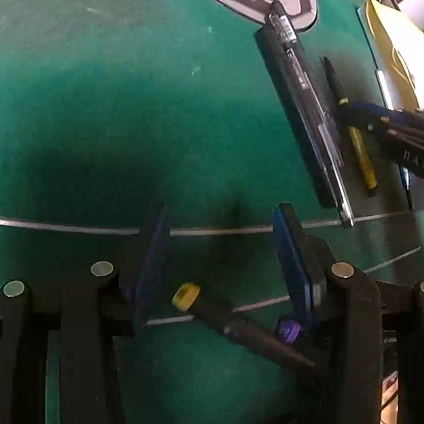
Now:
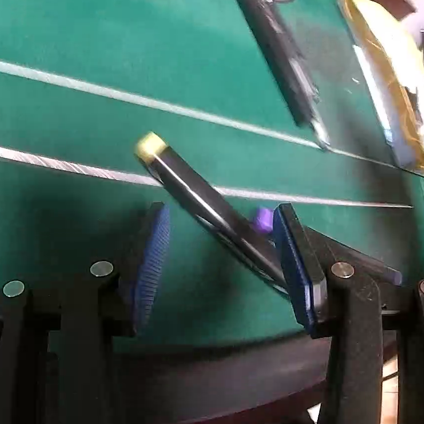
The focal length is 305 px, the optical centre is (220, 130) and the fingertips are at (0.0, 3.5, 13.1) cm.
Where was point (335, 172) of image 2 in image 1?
[358, 245]
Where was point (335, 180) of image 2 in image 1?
[359, 253]
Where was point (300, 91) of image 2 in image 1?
[329, 168]
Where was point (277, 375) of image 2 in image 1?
out of view
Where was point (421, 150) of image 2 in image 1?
out of view
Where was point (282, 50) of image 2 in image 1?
[309, 115]
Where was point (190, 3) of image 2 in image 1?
[203, 67]
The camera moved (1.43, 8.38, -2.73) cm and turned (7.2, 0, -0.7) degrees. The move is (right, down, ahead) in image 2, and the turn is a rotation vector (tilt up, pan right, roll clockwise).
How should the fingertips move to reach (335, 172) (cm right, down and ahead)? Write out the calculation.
In image 1: (358, 245)
Lens distortion: too large to triangulate
Estimated depth ≈ 22.6 cm
Right of the camera ≈ 9.1 cm
Down from the camera ≈ 3.3 cm
From the fingertips = (right, down, depth) − fingertips = (9.1, 3.3, 22.6) − (0.0, 3.5, 13.1) = (9.1, -0.2, 9.5) cm
Between the fingers? no
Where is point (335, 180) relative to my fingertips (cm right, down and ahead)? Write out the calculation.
In image 1: (359, 253)
Lens distortion: too large to triangulate
Estimated depth ≈ 22.1 cm
Right of the camera ≈ 8.9 cm
Down from the camera ≈ 3.9 cm
From the fingertips = (right, down, depth) − fingertips = (8.9, 3.9, 22.1) − (0.0, 3.5, 13.1) = (8.9, 0.4, 9.0) cm
Between the fingers? no
